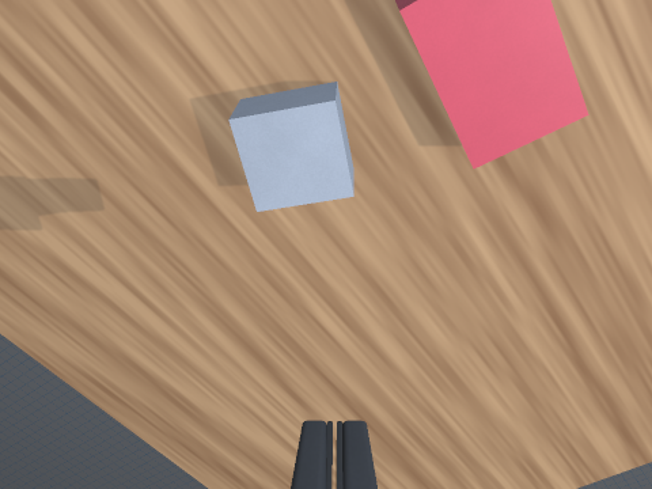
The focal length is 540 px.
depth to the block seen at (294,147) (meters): 0.195
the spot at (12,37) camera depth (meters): 0.203
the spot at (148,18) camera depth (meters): 0.197
